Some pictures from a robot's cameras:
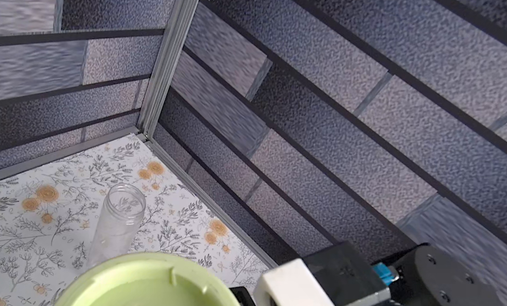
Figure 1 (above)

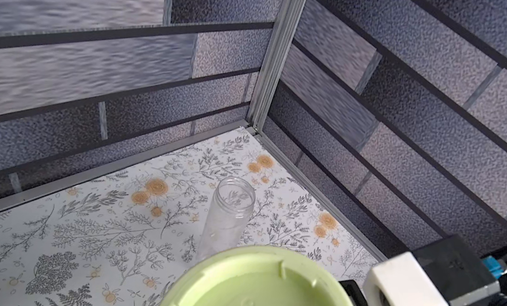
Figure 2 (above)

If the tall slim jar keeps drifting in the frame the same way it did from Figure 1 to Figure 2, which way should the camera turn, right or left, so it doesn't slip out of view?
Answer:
right
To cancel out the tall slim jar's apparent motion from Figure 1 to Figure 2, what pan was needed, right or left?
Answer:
right
